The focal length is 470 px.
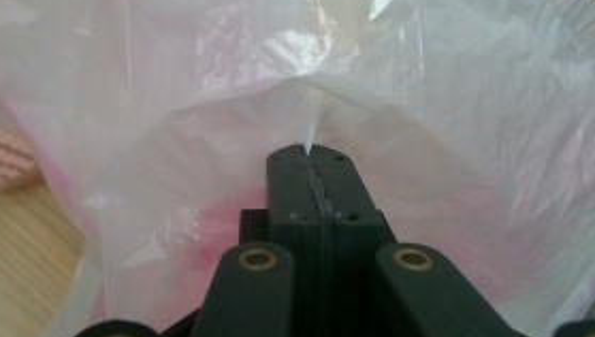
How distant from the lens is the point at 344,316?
0.083m

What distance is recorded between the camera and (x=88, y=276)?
0.895 feet

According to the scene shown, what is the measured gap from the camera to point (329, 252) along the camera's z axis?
8.2 centimetres

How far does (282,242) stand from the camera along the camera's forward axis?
0.267 feet

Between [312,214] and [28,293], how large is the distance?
0.827ft

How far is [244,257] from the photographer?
7.4 centimetres

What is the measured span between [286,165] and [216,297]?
0.056 metres

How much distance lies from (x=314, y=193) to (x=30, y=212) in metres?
0.249

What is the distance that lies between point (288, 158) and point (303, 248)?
44mm

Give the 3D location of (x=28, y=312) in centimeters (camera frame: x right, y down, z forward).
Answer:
(-15.8, 8.5, 26.3)

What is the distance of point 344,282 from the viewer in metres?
0.082

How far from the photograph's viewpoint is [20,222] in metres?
0.273

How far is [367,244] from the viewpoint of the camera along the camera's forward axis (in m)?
0.082

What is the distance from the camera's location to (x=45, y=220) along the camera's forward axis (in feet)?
0.904

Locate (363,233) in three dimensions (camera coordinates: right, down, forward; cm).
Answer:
(1.1, 1.1, 8.2)

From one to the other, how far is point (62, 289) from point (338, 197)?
240 mm

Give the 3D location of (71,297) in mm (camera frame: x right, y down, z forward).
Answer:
(-135, 77, 268)

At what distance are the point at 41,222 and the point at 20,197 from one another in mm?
21
